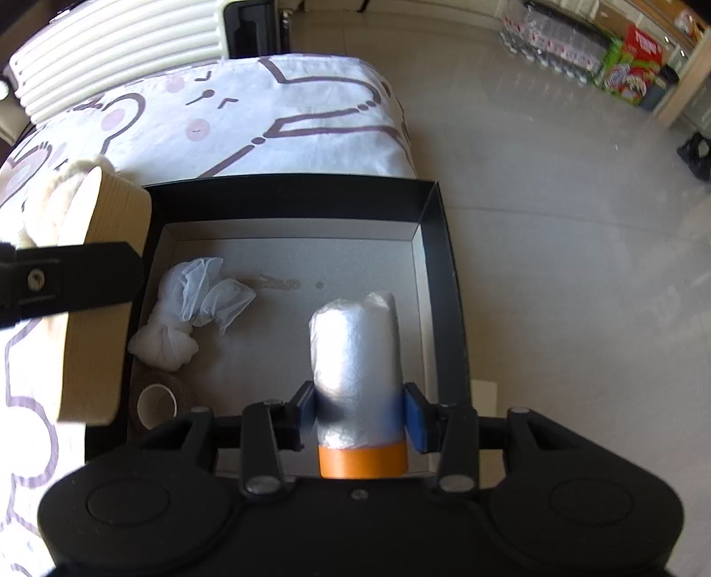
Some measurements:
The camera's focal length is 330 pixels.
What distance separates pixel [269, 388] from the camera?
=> Its depth is about 20.2 centimeters.
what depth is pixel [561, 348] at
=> 42.2 centimeters from the camera.
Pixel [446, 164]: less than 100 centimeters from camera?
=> Yes
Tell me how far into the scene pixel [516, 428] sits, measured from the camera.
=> The depth is 7.8 centimeters.
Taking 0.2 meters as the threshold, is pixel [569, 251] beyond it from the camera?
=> Yes
